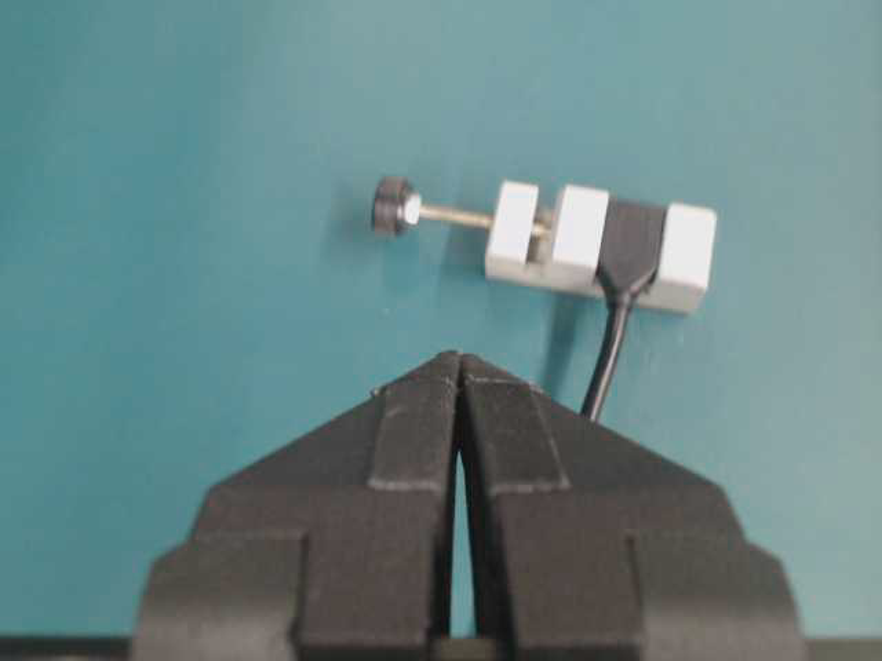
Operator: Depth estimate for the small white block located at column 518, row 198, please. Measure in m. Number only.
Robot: 0.267
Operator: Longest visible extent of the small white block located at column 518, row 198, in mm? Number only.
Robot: 29
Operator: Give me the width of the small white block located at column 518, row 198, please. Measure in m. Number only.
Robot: 0.012
